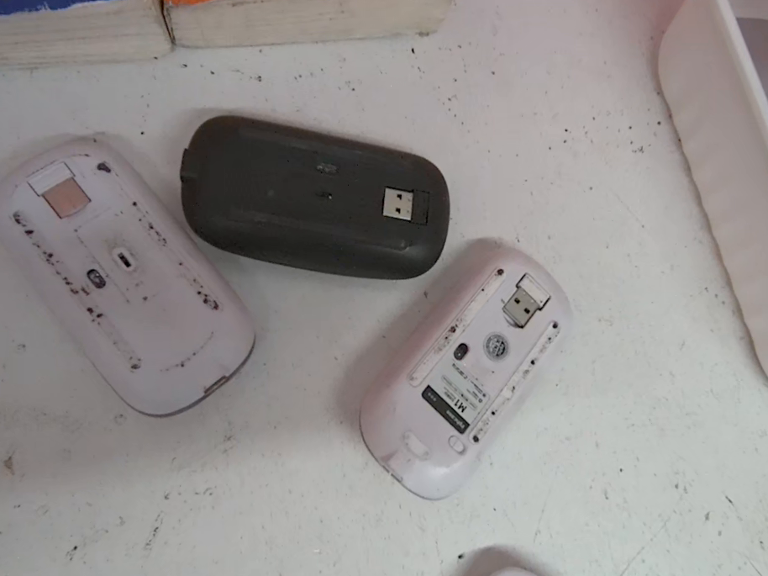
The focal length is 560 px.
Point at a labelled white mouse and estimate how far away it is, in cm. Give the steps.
Position in the image: (156, 317)
Opposite edges: (28, 162), (214, 390)
Apparent size = √((214 − 28)² + (390 − 162)²) = 294 px
Physical size ≈ 11.0 cm
Distance = focal length × physical size / apparent size = 560 × 11.0 / 294 = 21.0 cm
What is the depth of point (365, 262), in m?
0.241
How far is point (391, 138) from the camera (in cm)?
27.7
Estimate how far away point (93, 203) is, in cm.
21.7
